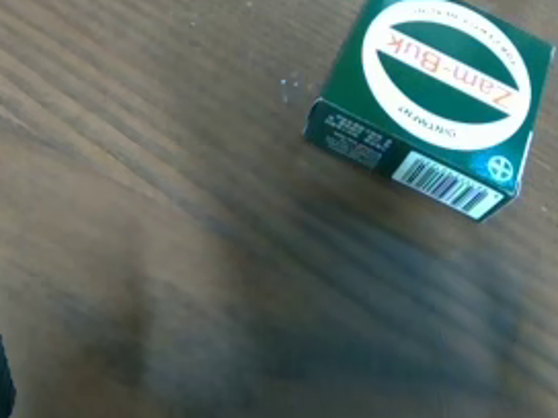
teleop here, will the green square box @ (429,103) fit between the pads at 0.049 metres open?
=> nope
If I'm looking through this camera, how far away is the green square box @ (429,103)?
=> around 0.200 metres
